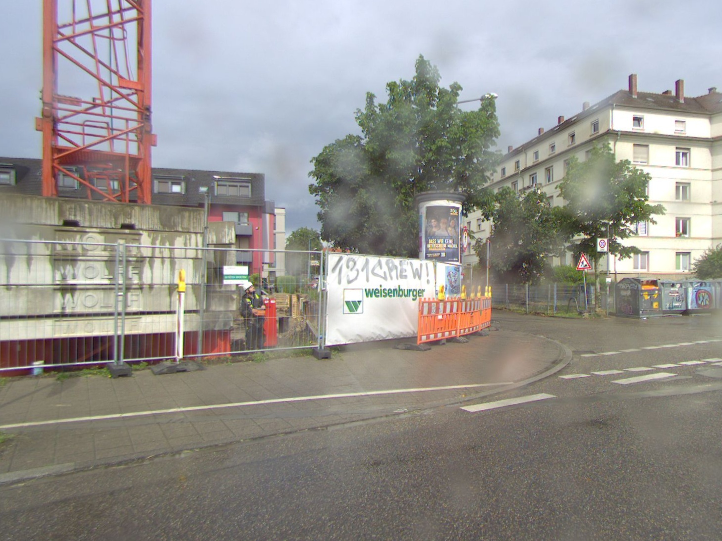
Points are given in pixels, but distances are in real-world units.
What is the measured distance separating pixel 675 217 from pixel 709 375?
1819 inches

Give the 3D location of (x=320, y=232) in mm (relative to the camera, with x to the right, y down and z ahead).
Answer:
(-2711, -2539, 34375)

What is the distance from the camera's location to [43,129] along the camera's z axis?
35.0 feet

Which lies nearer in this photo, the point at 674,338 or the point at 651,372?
the point at 651,372

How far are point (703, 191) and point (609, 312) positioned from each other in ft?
95.6

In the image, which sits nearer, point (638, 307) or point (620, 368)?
point (620, 368)

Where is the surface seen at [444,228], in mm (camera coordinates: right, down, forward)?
(2610, -1234, 14895)

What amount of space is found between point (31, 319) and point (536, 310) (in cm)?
2213

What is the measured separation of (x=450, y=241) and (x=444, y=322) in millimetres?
3704

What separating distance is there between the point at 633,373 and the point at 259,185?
52.6 m

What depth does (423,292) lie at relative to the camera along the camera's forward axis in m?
11.6

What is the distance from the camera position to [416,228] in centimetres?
1536

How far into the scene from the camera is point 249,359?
9.10 metres

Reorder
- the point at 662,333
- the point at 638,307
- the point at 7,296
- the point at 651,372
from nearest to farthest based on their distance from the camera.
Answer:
the point at 651,372, the point at 7,296, the point at 662,333, the point at 638,307

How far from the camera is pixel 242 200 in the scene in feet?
174

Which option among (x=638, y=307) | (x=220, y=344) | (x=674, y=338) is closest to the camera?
(x=220, y=344)

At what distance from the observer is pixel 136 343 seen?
1155cm

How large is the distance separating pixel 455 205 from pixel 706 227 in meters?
39.5

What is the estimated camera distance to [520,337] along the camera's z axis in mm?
12476

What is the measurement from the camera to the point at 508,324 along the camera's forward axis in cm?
1694

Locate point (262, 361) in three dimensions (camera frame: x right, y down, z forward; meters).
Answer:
(-1.75, 1.56, 8.91)

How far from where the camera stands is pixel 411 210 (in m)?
17.1

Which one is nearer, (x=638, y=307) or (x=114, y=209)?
(x=114, y=209)
